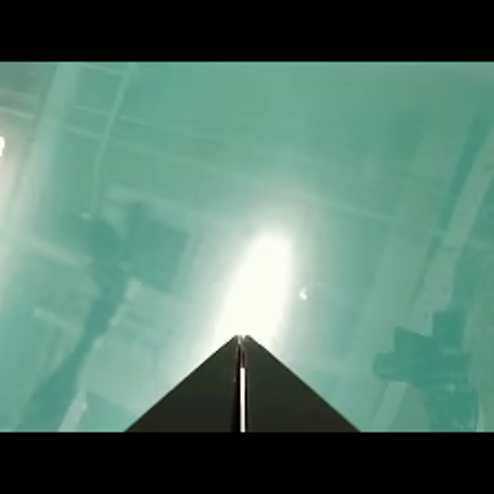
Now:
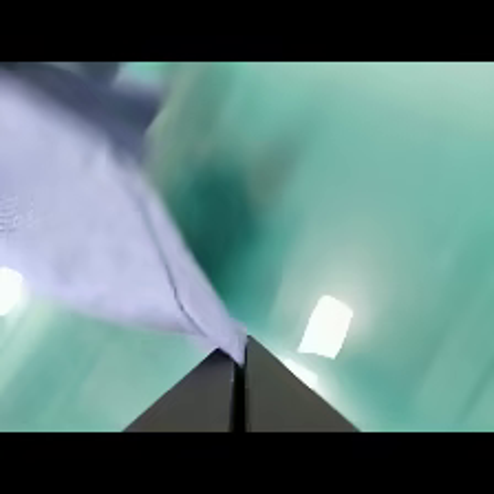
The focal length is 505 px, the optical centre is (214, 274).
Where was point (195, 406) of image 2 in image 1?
on the gripper
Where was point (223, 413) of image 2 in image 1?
on the gripper
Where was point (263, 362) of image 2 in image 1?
on the gripper
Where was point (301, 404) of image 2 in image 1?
on the gripper
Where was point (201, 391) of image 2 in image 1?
on the gripper
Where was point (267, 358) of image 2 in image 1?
on the gripper
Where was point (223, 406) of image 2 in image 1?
on the gripper
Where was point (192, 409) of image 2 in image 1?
on the gripper
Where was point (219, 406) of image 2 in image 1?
on the gripper
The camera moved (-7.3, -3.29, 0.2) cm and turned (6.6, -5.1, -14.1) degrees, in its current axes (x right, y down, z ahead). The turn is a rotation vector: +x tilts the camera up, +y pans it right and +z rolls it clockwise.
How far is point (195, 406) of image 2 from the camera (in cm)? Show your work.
In image 1: it moves with the camera, so can't triangulate
Estimated depth: about 11.5 cm
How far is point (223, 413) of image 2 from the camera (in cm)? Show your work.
In image 1: it moves with the camera, so can't triangulate
Estimated depth: about 11.3 cm
